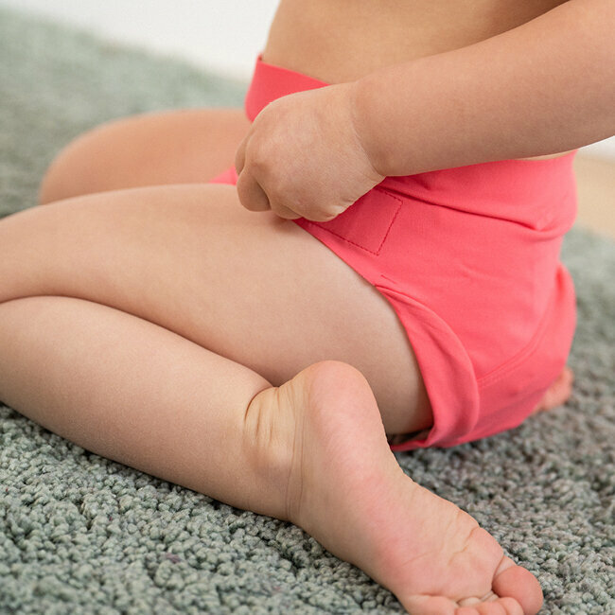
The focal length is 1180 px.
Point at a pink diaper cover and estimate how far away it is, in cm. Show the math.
Location: (463, 274)
Endpoints: (261, 61), (539, 399)
Size in pixels = sqrt((539 - 261)**2 + (399 - 61)**2) = 438 px
Actual size ~ 21.0 cm
Depth = focal length * actual size / size in pixels = 1180 * 21.0 / 438 = 56.6 cm
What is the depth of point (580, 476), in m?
0.649
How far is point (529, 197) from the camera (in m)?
0.567
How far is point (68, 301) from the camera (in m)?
0.585
